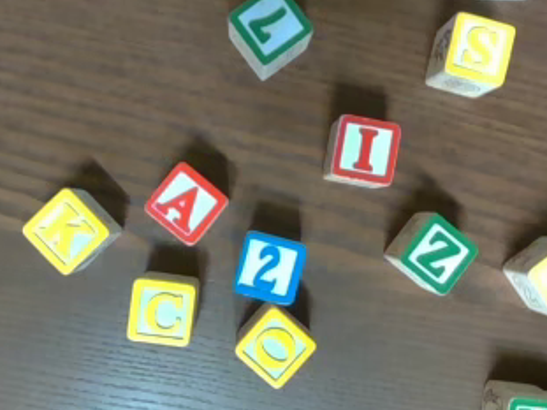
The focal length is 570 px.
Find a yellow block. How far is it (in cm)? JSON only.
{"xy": [277, 347], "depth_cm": 27.6}
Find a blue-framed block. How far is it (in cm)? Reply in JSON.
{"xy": [261, 291], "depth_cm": 27.3}
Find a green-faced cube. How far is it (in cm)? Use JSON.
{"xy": [433, 252], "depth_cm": 27.7}
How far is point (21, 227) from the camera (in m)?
0.29
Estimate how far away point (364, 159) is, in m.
0.27
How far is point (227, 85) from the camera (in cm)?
29.7
